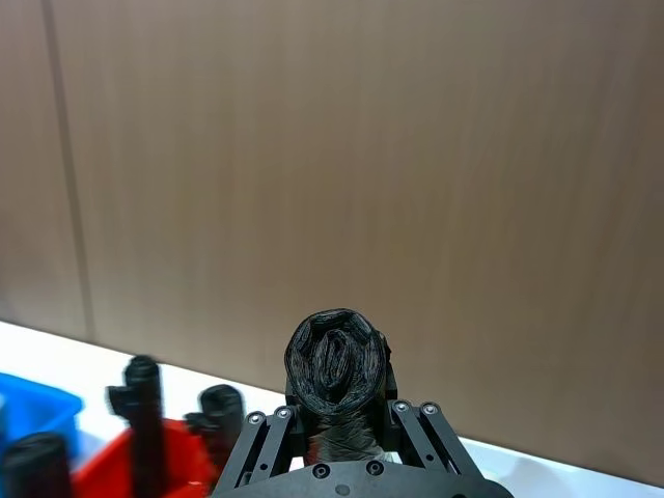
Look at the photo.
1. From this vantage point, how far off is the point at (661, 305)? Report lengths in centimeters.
Roughly 44.4 cm
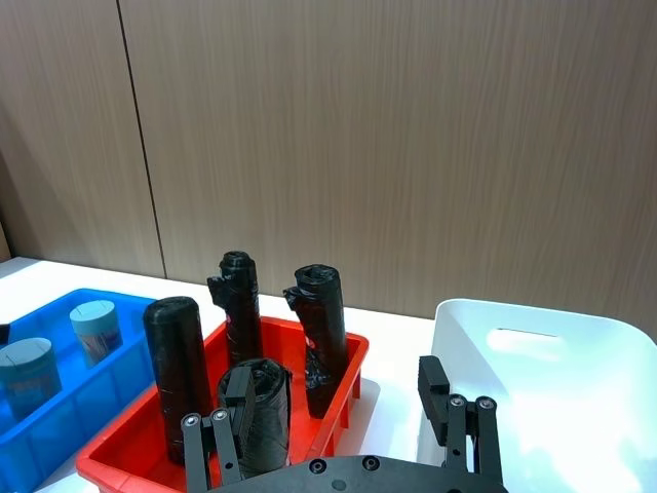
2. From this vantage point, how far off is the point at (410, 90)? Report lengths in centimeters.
Roughly 52.1 cm
